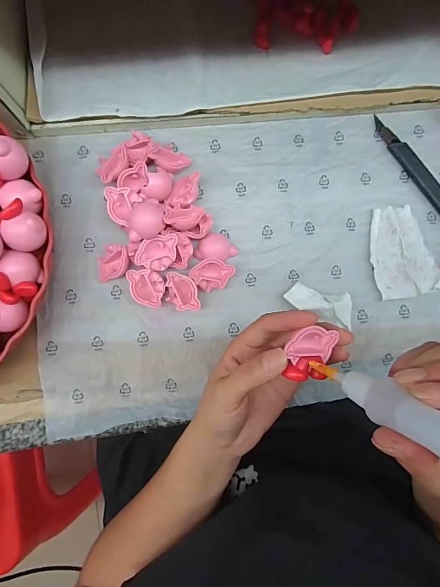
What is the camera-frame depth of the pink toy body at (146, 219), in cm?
28.0
